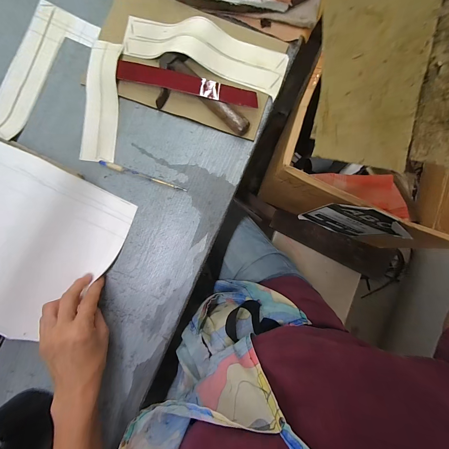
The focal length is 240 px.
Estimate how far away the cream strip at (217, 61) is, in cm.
38.4
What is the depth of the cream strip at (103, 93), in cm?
38.9
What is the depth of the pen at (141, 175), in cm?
38.2
